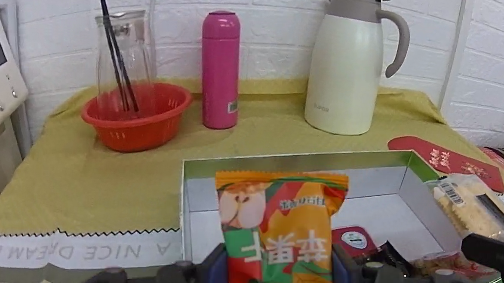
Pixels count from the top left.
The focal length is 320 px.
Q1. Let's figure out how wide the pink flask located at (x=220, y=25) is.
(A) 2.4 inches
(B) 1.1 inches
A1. A

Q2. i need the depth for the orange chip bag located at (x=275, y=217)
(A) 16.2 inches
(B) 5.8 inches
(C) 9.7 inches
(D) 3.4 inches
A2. B

